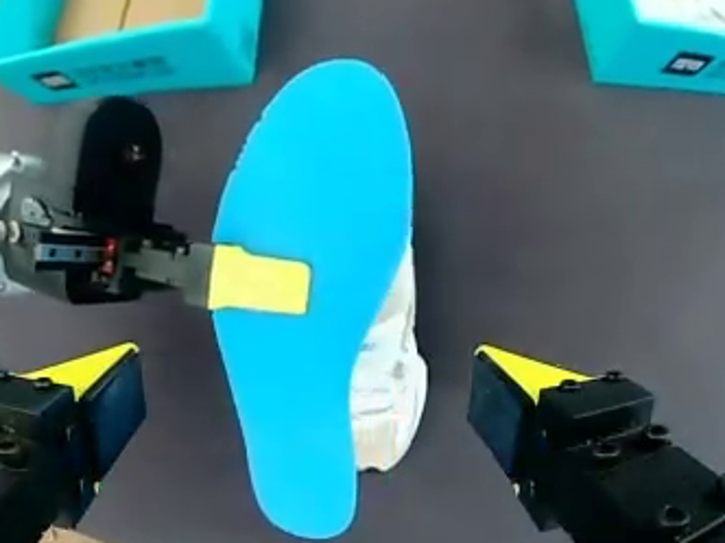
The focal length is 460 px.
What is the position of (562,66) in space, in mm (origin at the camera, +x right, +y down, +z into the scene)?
(243, -228, 467)

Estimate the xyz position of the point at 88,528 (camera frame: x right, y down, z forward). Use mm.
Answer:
(-374, 402, 510)

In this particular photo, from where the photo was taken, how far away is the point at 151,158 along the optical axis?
0.231 m

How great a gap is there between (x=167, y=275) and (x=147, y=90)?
0.435 m

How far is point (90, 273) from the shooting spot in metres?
0.196

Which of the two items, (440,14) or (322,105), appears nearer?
(322,105)

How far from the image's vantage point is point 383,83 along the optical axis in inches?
7.73

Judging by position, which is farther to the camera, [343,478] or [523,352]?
[523,352]

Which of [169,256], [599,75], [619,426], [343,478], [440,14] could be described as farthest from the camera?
[440,14]

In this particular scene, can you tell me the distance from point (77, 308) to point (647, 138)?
73.9 centimetres

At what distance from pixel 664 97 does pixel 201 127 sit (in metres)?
0.579

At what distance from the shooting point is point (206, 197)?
0.501m

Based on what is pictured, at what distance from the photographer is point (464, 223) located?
1.555 ft

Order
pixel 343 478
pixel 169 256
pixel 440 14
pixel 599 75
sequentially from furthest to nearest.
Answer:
pixel 440 14 → pixel 599 75 → pixel 343 478 → pixel 169 256

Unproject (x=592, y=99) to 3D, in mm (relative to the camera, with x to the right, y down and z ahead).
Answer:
(276, -186, 463)

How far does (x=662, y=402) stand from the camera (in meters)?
0.444

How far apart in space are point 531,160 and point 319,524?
1.336ft

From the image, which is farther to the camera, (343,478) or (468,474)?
(468,474)

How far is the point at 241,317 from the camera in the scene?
0.665ft

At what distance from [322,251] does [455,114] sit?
1.141ft

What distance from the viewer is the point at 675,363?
445mm

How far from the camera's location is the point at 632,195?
0.456 metres

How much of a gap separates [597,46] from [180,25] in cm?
45.3
